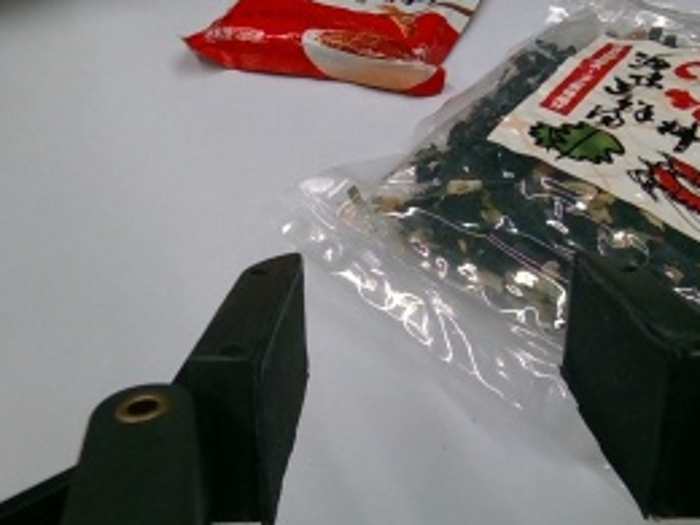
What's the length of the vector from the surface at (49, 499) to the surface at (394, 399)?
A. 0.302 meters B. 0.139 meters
B
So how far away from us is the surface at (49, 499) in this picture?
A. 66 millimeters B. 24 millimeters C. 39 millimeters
A
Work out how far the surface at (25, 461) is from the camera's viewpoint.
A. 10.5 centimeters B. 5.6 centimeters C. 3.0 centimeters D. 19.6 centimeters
D
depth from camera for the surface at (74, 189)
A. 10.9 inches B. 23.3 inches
A
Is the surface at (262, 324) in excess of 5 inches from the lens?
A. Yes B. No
B
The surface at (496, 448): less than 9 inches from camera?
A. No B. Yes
B
